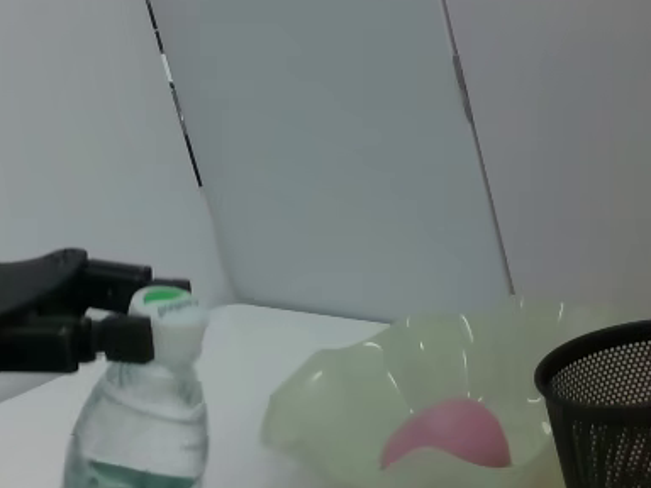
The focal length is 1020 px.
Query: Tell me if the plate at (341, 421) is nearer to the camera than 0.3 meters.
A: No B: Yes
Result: A
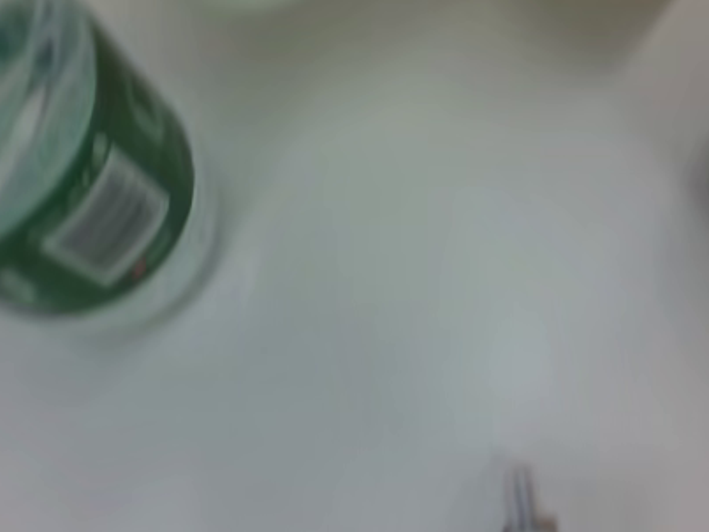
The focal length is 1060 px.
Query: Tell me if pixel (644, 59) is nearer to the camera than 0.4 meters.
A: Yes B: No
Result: A
